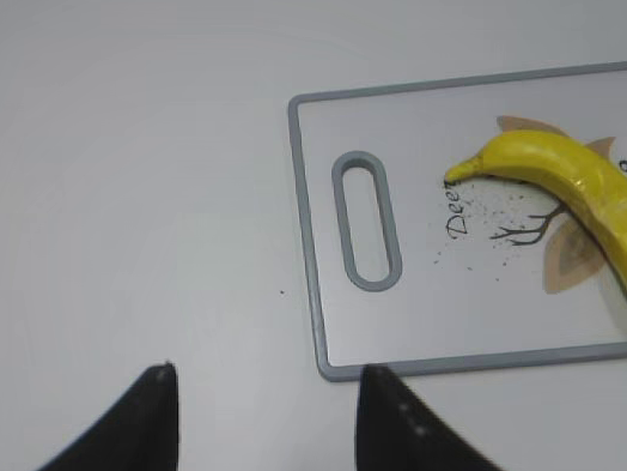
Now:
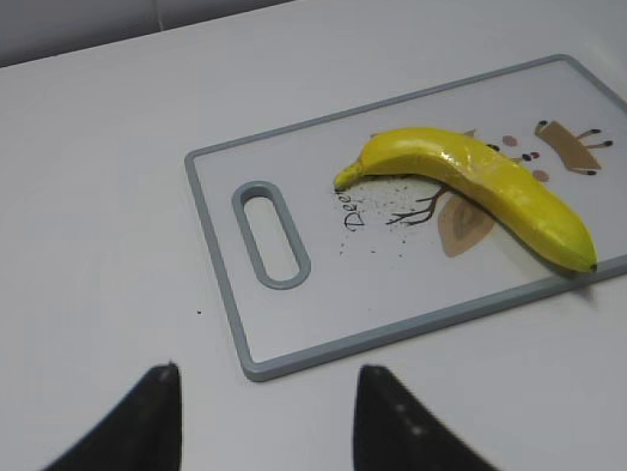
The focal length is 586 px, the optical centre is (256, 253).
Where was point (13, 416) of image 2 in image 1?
[101, 363]
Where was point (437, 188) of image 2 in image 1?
[554, 205]
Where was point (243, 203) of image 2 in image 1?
[343, 173]
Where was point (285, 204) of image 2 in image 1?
[387, 187]
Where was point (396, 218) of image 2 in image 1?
[502, 233]
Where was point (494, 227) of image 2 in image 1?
[603, 267]
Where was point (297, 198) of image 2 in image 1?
[401, 183]
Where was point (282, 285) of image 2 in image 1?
[370, 287]
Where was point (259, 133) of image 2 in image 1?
[373, 87]
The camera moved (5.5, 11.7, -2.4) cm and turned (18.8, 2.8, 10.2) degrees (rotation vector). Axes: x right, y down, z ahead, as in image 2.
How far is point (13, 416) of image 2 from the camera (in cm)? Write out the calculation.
Match in image 1: (101, 363)
Lens distortion: small
Corrected for the turn = (101, 363) rotated by (-18.8, -2.8, -10.2) degrees = (90, 621)
Shift in y = 621 − 416 = 205 px
Pixels from centre = 621 − 253 = 368 px
Depth = (focal length × move down − pixels from centre × move ahead) ÷ shift = (586 × 11.7 − 368 × (-2.4)) ÷ 205 = (6856.2 − (-883.2)) ÷ 205 = 7739.4 ÷ 205 = 37.8 cm
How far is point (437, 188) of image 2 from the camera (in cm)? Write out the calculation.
Match in image 1: (554, 205)
Lens distortion: small
Corrected for the turn = (554, 205) rotated by (-18.8, -2.8, -10.2) degrees = (526, 348)
Shift in y = 348 − 188 = 160 px
Pixels from centre = 348 − 253 = 95 px
Depth = (focal length × move down − pixels from centre × move ahead) ÷ shift = (586 × 11.7 − 95 × (-2.4)) ÷ 160 = (6856.2 − (-228)) ÷ 160 = 7084.2 ÷ 160 = 44.3 cm
